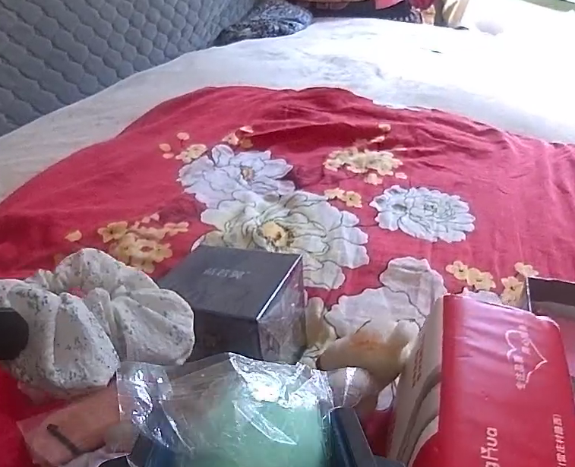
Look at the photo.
the point at (373, 462) compared to the point at (365, 20), nearer	The point at (373, 462).
the point at (202, 391) compared to the point at (468, 209), nearer	The point at (202, 391).
the point at (266, 457) compared to the point at (235, 198), nearer	The point at (266, 457).
the point at (134, 137) depth from viewpoint	61 cm.
real distance the point at (202, 391) to the point at (134, 137)	57 cm.
